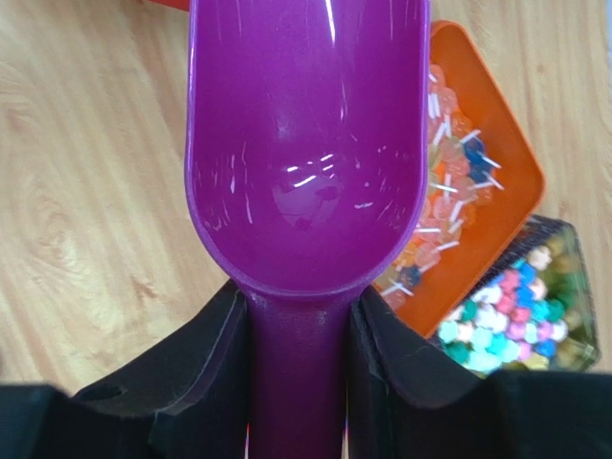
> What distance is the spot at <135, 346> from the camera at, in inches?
Maybe 15.1 inches.
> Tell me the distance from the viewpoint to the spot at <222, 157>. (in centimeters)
Maybe 11.7 centimeters.
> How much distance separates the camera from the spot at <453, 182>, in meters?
0.471 meters.
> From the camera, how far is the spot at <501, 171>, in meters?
Looks like 0.482 meters.
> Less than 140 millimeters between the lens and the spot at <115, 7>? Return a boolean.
false
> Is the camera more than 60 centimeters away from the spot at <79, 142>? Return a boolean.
false
